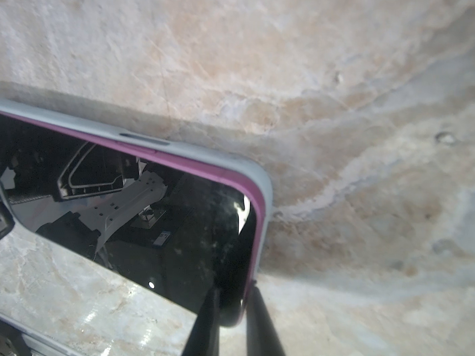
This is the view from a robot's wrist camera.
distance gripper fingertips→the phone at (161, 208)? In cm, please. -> 4.5
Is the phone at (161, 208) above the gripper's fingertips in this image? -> yes
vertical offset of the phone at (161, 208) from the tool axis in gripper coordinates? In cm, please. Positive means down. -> -3.3
